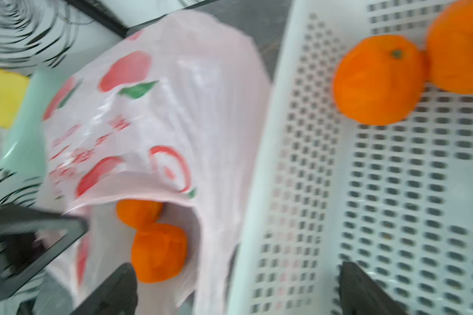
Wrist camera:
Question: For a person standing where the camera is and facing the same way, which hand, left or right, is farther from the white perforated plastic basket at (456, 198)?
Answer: left

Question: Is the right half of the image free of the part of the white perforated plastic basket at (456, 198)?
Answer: no

